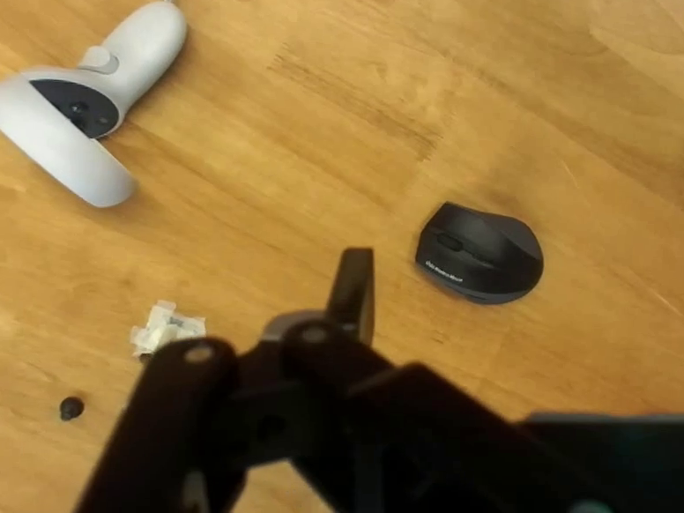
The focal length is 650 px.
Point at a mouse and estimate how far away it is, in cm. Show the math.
Position in the image: (480, 254)
Edges: (417, 241), (543, 271)
Span in pixels = sqrt((543 - 417)**2 + (271 - 241)**2) = 130 px
True span ~ 10.0 cm
Depth = focal length * true span / span in pixels = 650 * 10.0 / 130 = 50.0 cm
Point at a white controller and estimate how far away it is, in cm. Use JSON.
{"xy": [88, 99], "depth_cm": 40.1}
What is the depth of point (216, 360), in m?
0.106
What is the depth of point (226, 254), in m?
0.470
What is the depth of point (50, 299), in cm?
45.0
